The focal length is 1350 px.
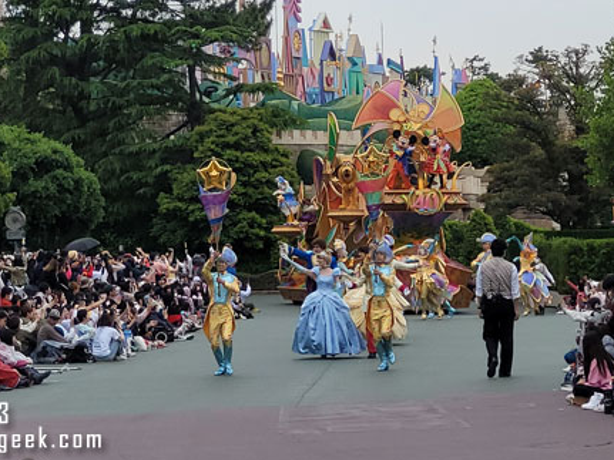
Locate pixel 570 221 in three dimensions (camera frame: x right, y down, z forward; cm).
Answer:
(1149, -37, 5851)

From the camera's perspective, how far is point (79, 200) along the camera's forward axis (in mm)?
44381

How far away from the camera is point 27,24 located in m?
51.2

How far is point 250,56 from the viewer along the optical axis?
7697 centimetres

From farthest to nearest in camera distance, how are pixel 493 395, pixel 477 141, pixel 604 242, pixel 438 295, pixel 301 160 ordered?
pixel 477 141 → pixel 301 160 → pixel 604 242 → pixel 438 295 → pixel 493 395

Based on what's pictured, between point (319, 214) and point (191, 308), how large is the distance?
8.02 m

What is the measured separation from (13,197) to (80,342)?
18040mm

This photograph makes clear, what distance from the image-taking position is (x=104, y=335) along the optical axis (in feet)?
70.5

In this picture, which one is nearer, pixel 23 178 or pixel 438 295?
pixel 438 295

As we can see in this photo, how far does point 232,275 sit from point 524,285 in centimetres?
1501

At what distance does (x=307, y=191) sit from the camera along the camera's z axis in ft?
205

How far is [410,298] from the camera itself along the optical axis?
32434mm

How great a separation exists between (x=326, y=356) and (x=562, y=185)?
3885 centimetres

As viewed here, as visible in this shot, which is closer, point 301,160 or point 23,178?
point 23,178

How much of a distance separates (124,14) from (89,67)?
2577 millimetres

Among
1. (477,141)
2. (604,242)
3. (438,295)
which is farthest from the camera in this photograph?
(477,141)

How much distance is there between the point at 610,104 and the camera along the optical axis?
46206 mm

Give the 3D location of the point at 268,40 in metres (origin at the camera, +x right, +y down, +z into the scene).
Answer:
(-2.20, -10.85, 77.38)

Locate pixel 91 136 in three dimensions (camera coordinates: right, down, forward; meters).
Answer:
(-8.15, -3.56, 51.41)

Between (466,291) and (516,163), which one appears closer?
(466,291)

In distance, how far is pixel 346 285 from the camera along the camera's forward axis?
22707 mm

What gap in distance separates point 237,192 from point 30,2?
10.7m

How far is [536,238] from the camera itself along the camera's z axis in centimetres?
4382
